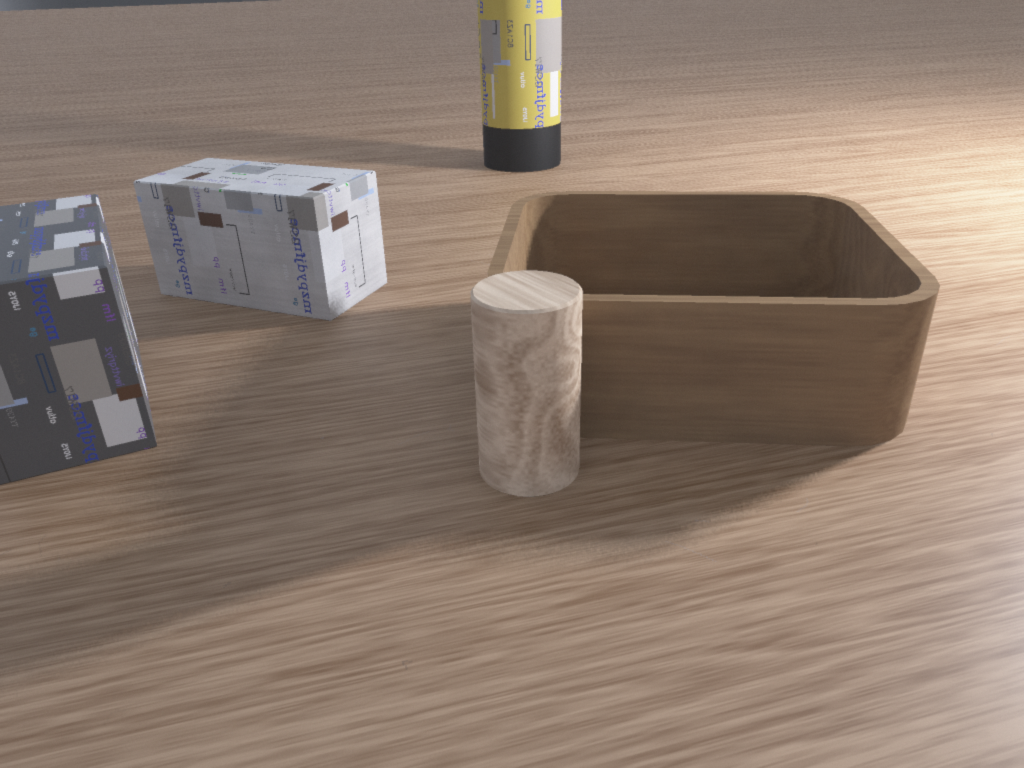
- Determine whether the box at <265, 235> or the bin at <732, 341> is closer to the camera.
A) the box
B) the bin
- B
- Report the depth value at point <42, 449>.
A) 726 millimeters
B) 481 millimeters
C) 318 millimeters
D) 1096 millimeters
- C
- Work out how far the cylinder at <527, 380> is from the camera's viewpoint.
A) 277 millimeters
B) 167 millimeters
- A
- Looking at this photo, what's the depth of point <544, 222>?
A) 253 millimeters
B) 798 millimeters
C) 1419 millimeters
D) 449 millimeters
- D
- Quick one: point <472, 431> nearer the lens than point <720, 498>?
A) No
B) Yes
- A
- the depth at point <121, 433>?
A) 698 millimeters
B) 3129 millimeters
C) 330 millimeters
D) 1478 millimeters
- C
